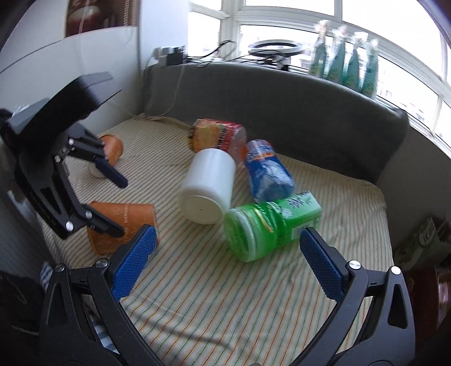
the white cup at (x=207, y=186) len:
11.5 cm
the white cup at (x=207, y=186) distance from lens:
21.1 cm
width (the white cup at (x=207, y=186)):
6.8 cm
